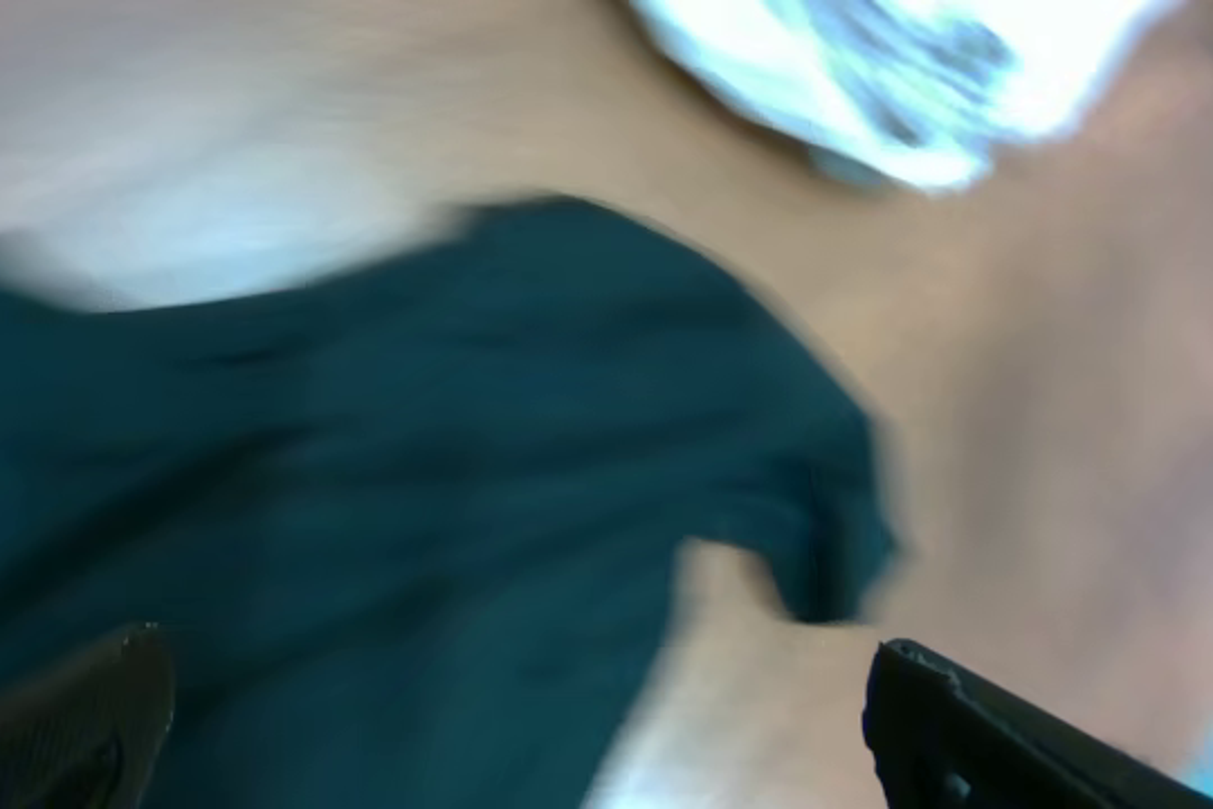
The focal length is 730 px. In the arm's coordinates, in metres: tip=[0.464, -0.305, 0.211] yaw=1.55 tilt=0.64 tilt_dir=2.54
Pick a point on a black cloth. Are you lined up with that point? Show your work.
Black cloth: pixel (374, 473)
Where the gripper would land if it went straight down: (321, 523)
Error right in the picture ≈ 0.021 m
Error up in the picture ≈ 0.020 m
Picture right, in the arm's axes = (cos(yaw), sin(yaw)) = (cos(1.55), sin(1.55)) = (0.021, 1.000)
Picture up, in the arm's axes = (-sin(yaw), cos(yaw)) = (-1.000, 0.021)
Move = error right × picture right + error up × picture up = 0.021 × (0.021, 1.000) + 0.020 × (-1.000, 0.021) = (-0.020, 0.021) m
New position = tip + move = (0.464, -0.305) + (-0.020, 0.021) = (0.444, -0.284) m
Length of the move = √((-0.020)² + 0.021²) = 0.029 m
Lined up (within 0.02 m)? 0.029 ≥ 0.02, so no
